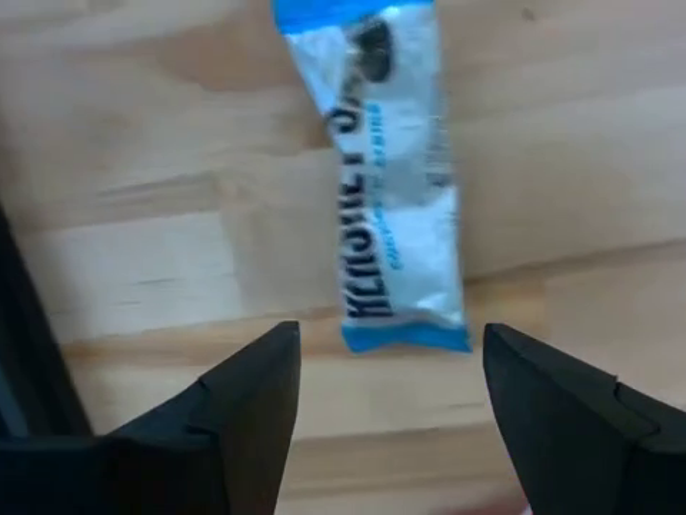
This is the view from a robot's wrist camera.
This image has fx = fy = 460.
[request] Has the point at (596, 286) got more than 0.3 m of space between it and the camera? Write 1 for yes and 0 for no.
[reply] 0
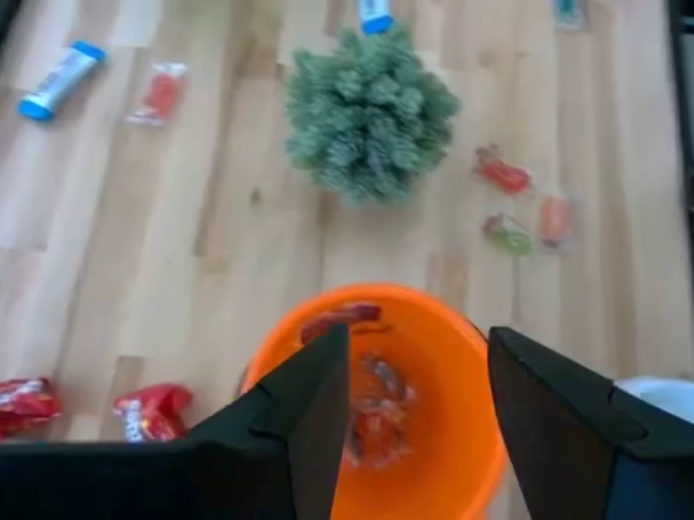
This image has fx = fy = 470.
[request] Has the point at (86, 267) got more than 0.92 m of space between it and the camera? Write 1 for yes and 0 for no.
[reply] 0
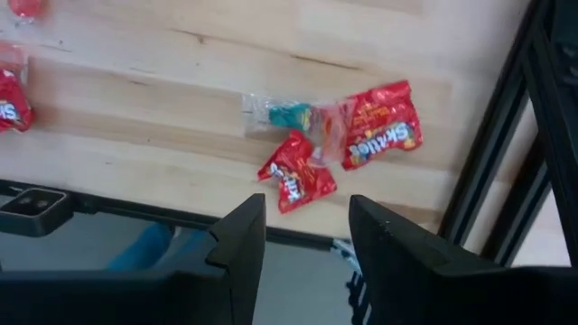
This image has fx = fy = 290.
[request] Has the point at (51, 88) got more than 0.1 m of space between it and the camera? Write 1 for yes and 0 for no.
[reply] 1
